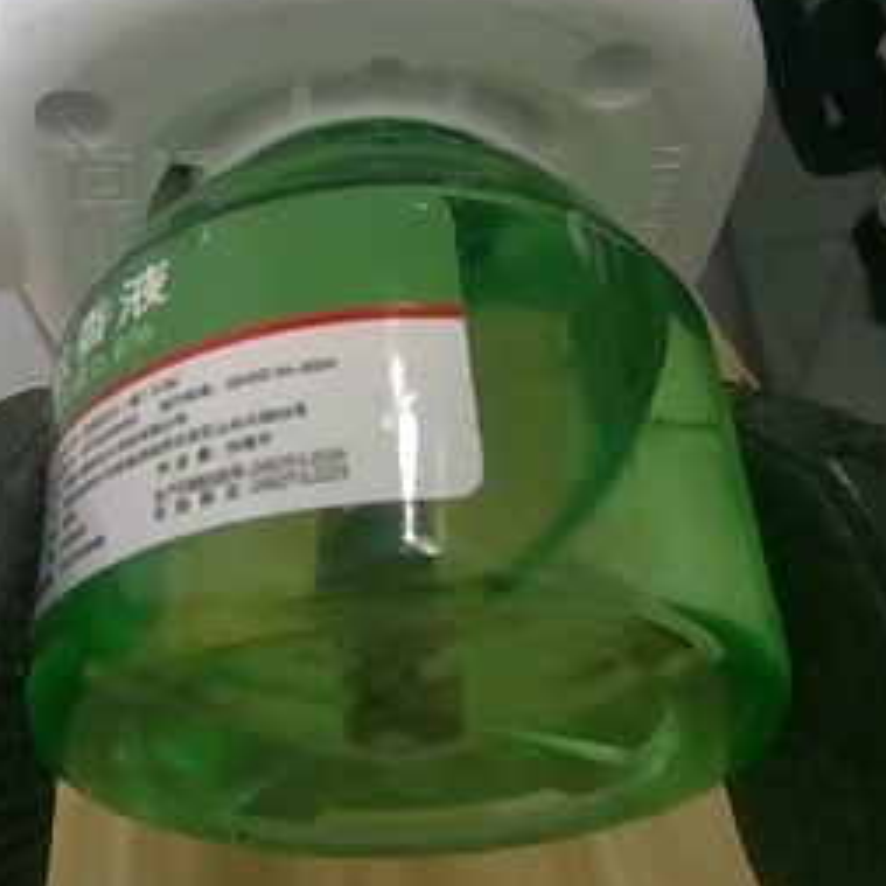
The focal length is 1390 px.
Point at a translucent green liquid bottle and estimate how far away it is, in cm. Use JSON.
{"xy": [404, 572], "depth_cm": 6.1}
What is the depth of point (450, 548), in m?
0.062
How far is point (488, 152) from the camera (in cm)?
7.8
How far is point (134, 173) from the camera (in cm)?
9.5
